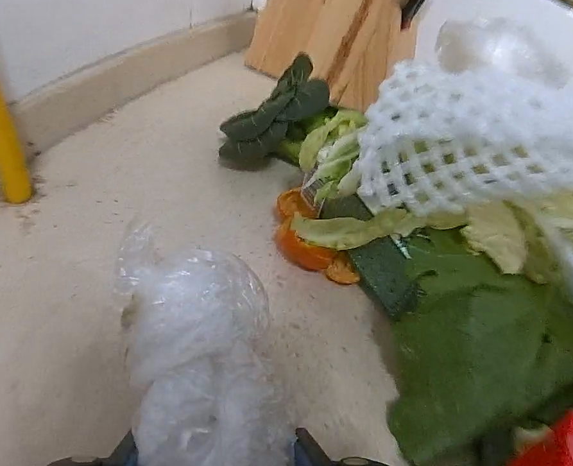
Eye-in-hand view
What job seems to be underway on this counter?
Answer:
Clearing up kitchen scraps and packaging.
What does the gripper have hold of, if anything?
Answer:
A crumpled piece of clear plastic.
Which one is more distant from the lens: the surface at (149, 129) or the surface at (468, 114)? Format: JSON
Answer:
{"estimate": "surface at (149, 129)"}
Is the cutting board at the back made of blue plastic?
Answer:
No, it looks like light brown wood.
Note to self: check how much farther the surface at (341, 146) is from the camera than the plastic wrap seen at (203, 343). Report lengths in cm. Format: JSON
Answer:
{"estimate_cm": 8.6}
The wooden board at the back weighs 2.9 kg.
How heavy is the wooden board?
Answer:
2.9 kg
